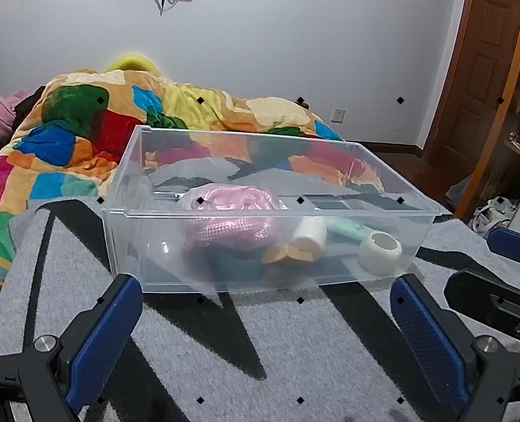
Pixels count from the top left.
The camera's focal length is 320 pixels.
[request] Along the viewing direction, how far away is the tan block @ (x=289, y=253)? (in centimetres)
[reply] 21.9
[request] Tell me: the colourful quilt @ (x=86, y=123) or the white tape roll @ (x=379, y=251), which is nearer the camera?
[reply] white tape roll
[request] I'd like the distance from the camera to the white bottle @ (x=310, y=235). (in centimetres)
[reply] 21.3
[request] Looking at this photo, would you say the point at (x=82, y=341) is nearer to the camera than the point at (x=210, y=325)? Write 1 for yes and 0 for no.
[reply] 1
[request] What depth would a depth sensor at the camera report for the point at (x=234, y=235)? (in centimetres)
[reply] 19.8
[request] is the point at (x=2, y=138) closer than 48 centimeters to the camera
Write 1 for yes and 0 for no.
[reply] 0
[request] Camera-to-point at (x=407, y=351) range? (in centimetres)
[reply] 19.6
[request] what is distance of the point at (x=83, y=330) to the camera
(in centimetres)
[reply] 7.5
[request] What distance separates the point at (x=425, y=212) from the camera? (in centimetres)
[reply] 23.5
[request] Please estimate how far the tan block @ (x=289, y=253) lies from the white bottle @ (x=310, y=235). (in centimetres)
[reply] 2.0
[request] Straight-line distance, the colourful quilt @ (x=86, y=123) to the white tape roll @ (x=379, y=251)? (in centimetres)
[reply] 63.0
